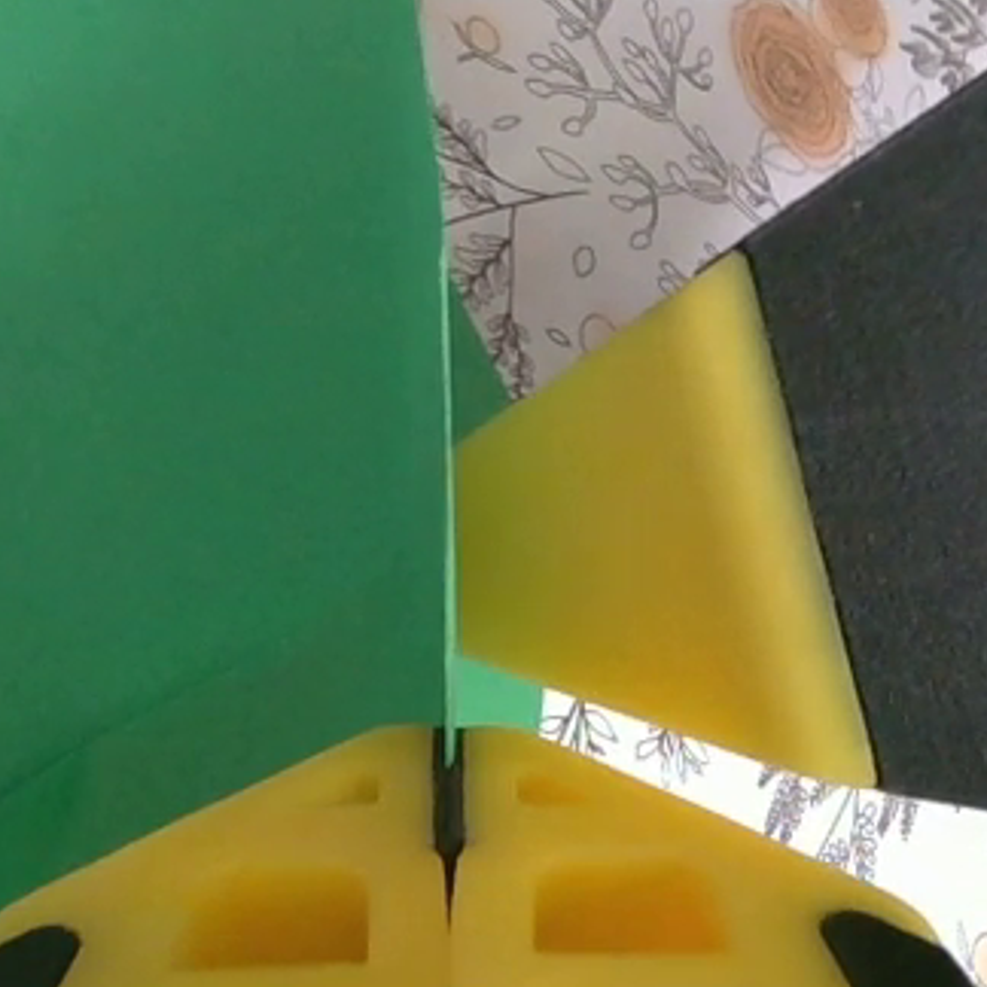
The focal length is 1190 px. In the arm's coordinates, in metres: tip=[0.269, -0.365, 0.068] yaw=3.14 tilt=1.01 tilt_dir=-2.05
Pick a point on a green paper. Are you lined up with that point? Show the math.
Green paper: at (80, 290)
Going straight down, the gripper lands at: (216, 804)
Error right in the image ≈ -0.019 m
Error up in the image ≈ 0.055 m
Image right, in the arm's axes = (cos(yaw), sin(yaw)) = (cos(3.14), sin(3.14)) = (-1.000, 0.002)
Image up, in the arm's axes = (-sin(yaw), cos(yaw)) = (-0.002, -1.000)
Move = error right * image right + error up * image up = -0.019 * (-1.000, 0.002) + 0.055 * (-0.002, -1.000) = (0.019, -0.055) m
Goal = tip + move = (0.269, -0.365) + (0.019, -0.055) = (0.288, -0.420) m
Distance to move = sqrt(0.019^2 + (-0.055)^2) = 0.058 m
Lined up (within 0.02 m)? 0.058 >= 0.02, so no
